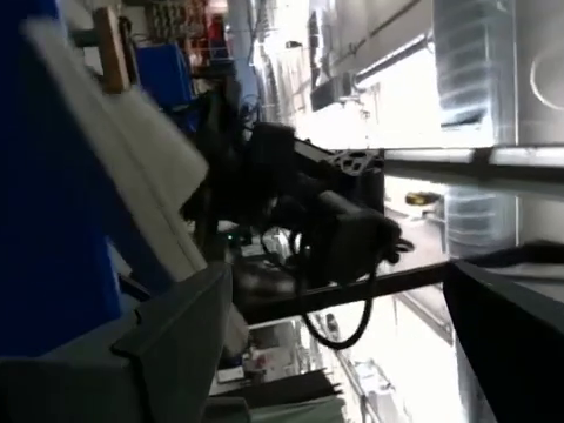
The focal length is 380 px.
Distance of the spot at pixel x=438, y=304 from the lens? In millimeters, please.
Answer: 3587 millimeters
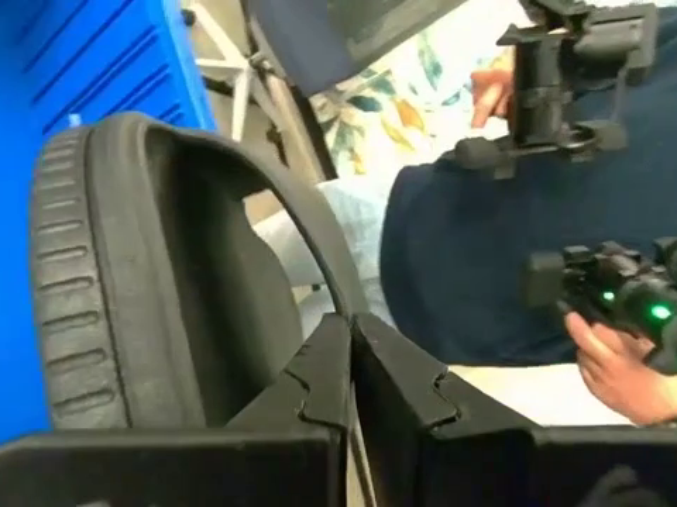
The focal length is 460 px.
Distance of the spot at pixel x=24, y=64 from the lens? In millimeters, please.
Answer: 429 millimeters
